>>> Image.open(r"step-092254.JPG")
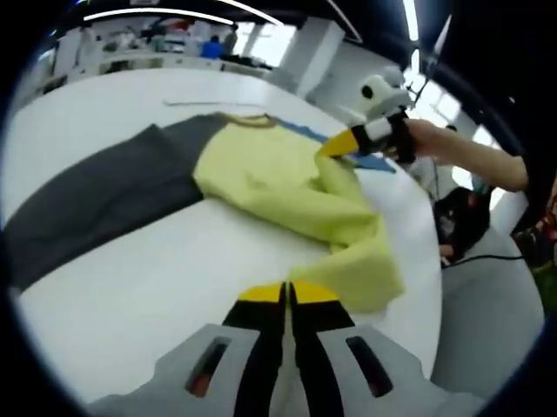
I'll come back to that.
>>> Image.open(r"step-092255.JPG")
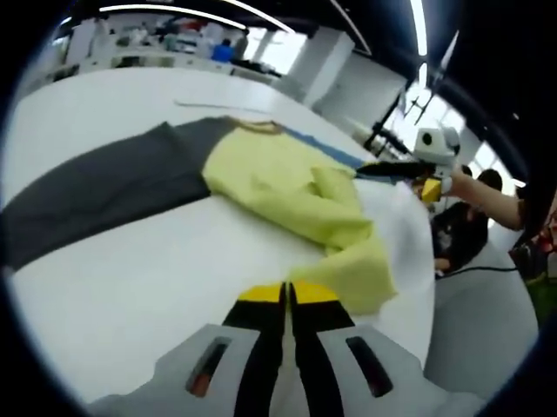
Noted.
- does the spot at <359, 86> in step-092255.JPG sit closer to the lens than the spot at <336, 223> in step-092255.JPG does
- No.
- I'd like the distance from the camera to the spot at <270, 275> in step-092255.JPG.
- 0.133 m or so.
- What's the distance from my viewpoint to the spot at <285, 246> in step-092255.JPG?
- It's 0.161 m away.
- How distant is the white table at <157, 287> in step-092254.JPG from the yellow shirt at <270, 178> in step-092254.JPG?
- The distance is about 0.150 m.
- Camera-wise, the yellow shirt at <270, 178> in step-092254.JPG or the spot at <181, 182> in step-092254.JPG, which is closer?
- Pretty sure it's the spot at <181, 182> in step-092254.JPG.
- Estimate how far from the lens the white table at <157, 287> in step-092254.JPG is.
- Close to 0.084 m.
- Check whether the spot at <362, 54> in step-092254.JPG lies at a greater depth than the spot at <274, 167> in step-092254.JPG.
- Yes.
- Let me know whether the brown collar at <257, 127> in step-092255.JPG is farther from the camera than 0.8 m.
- No.
